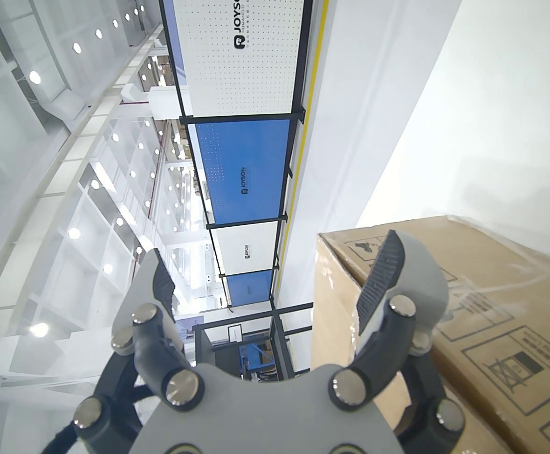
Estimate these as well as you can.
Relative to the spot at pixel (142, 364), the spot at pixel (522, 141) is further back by 0.10 metres.
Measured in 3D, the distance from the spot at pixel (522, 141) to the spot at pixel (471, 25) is 0.12 metres.
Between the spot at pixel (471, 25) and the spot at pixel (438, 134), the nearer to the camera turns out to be the spot at pixel (471, 25).
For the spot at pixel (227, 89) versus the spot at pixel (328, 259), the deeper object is the spot at pixel (227, 89).
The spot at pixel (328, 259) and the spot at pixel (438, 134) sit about 0.19 metres from each other.
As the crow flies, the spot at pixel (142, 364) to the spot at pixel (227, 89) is 2.28 metres.
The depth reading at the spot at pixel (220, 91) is 1.95 metres.
